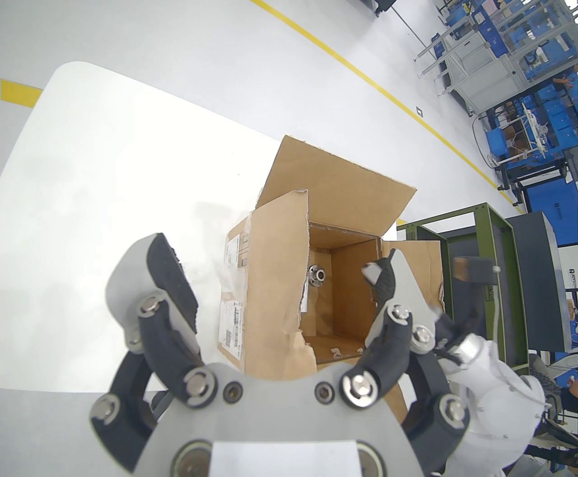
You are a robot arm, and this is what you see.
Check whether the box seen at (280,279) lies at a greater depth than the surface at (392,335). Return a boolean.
True
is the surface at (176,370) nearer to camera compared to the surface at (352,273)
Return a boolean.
True
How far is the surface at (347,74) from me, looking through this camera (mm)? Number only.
1911
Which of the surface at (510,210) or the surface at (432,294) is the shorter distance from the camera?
surface at (432,294)
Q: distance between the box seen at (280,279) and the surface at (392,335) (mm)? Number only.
177
